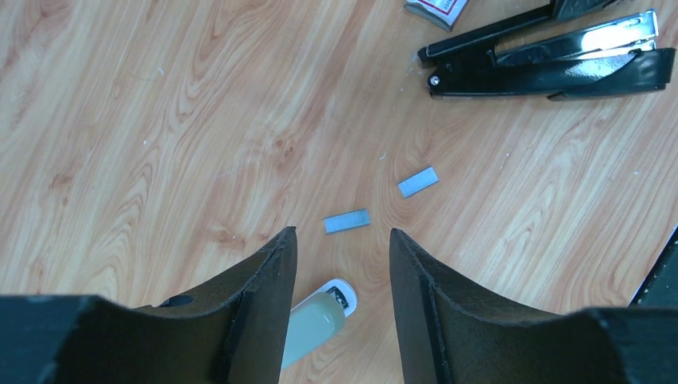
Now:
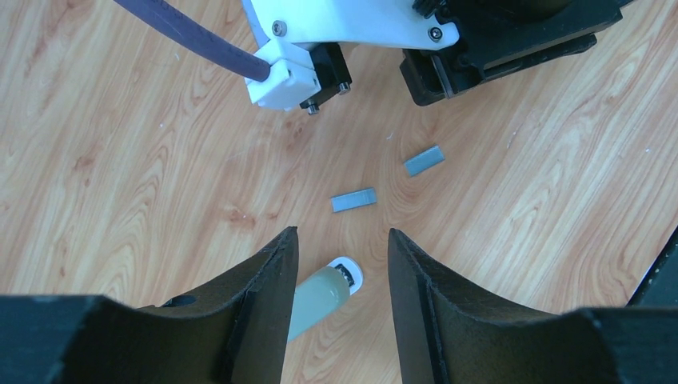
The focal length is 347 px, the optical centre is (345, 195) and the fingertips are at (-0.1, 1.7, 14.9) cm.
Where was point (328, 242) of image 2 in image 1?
[321, 263]
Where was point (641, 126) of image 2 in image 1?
[630, 149]
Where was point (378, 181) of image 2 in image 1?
[371, 202]
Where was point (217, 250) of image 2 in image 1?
[206, 272]
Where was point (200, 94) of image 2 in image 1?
[186, 111]
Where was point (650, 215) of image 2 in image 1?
[639, 237]
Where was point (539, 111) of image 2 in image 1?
[531, 133]
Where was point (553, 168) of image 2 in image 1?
[546, 189]
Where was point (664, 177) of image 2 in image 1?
[651, 199]
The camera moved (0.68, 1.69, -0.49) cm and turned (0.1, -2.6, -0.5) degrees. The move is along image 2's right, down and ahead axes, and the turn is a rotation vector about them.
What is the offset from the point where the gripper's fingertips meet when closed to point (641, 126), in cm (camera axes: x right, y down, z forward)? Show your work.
Same point in image 1: (630, 149)
Lens distortion: small
Corrected for the turn = (630, 149) rotated by (-0.1, 2.6, 0.5) degrees = (658, 150)
Shift in y = 150 - 126 = 24 px
Pixels from centre = 150 - 195 = -45 px
Depth = (focal length * move down - pixels from centre * move ahead) / shift = (347 * 1.69 - (-45) * (-0.49)) / 24 = (586.43 - 22.05) / 24 = 564.38 / 24 = 23.5 cm
Right of the camera: about 20.4 cm
Down from the camera: about -4.7 cm
Offset = (right, down, depth) - fingertips = (20.4, -4.7, 23.5) - (-0.1, 1.7, 14.9) = (20.5, -6.4, 8.6) cm
Would the fingertips close on that exact spot? no
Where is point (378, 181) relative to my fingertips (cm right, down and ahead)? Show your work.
Same point in image 1: (371, 202)
Lens distortion: small
Corrected for the turn = (371, 202) rotated by (-0.1, 2.6, 0.5) degrees = (387, 203)
Shift in y = 203 - 181 = 22 px
Pixels from centre = 203 - 195 = 8 px
Depth = (focal length * move down - pixels from centre * move ahead) / shift = (347 * 1.69 - 8 * (-0.49)) / 22 = (586.43 - (-3.92)) / 22 = 590.35 / 22 = 26.8 cm
Right of the camera = (x - centre x) * depth / focal length = (378 - 345) * 26.8 / 347 = 2.5 cm
Down from the camera = (y - centre y) * depth / focal length = (181 - 195) * 26.8 / 347 = -1.1 cm
Offset = (right, down, depth) - fingertips = (2.5, -1.1, 26.8) - (-0.1, 1.7, 14.9) = (2.6, -2.8, 11.9) cm
Would the fingertips close on that exact spot? no
